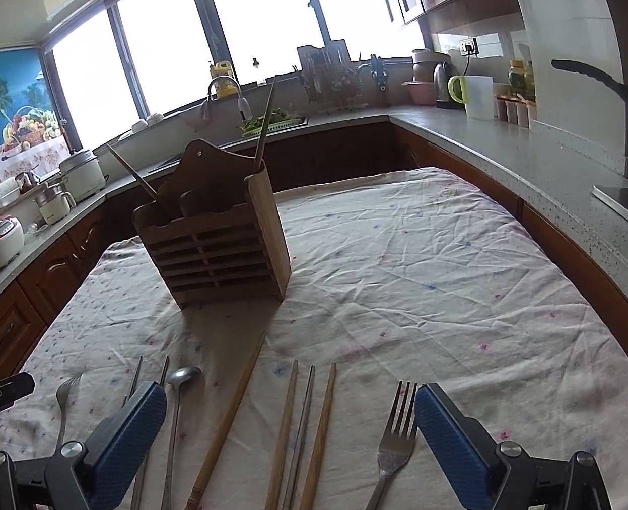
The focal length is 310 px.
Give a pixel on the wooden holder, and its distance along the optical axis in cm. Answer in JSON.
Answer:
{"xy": [213, 251], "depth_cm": 31.6}

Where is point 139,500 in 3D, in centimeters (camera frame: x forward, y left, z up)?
(15.1, 13.1, -18.2)

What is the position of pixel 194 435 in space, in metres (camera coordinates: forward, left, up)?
(0.205, 0.095, -0.143)

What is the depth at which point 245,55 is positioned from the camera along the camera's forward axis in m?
1.66

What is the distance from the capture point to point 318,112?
157.1 cm

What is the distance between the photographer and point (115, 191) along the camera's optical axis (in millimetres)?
1338

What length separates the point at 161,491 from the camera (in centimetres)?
16.0

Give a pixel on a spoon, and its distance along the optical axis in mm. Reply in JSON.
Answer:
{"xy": [177, 433], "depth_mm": 207}

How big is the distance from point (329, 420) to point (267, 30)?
2.10 meters

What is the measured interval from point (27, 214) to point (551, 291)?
84.57 inches

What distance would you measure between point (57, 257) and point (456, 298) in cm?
139.9

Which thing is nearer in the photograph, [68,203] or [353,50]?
[68,203]

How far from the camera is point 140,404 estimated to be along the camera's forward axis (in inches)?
3.19

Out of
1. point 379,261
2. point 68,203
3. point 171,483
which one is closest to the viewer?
point 171,483

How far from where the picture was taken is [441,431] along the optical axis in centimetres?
8.1

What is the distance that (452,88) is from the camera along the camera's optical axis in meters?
0.88

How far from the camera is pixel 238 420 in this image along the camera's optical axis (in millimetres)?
214

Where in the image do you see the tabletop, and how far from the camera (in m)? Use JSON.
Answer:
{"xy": [458, 278], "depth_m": 0.308}

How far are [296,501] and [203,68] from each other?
2211 millimetres

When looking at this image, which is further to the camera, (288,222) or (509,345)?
(288,222)
